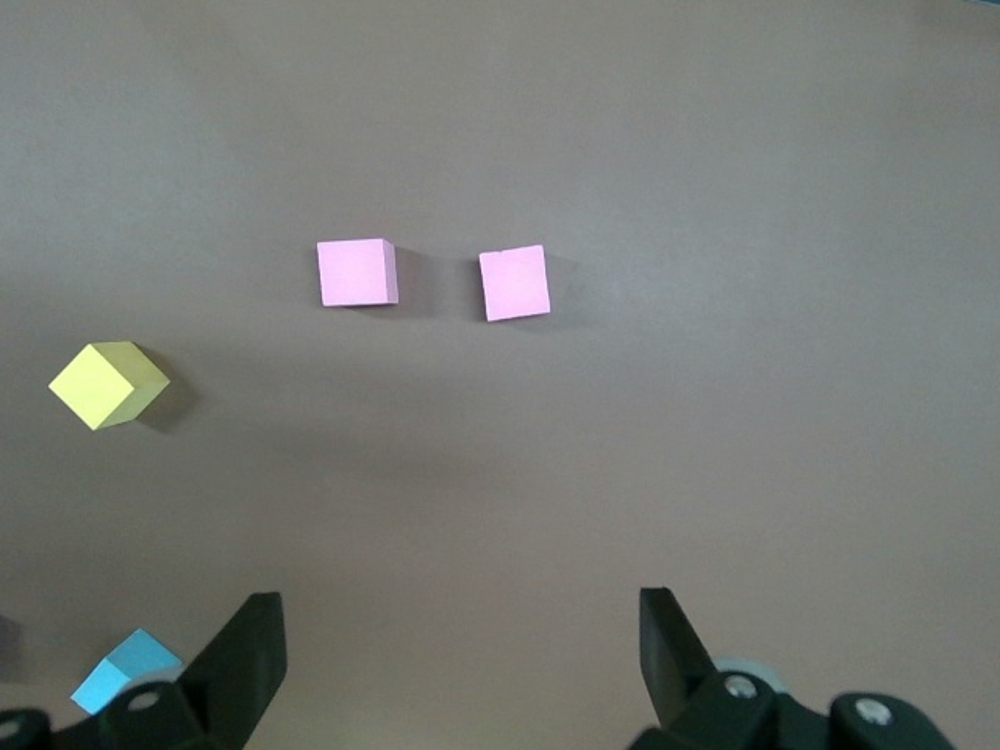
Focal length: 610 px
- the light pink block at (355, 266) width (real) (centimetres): 7.0
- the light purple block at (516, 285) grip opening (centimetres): 5.8
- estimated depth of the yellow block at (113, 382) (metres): 0.564
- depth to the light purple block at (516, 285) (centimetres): 56.6
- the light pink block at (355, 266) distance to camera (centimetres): 55.8
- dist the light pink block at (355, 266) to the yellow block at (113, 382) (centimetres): 25.4
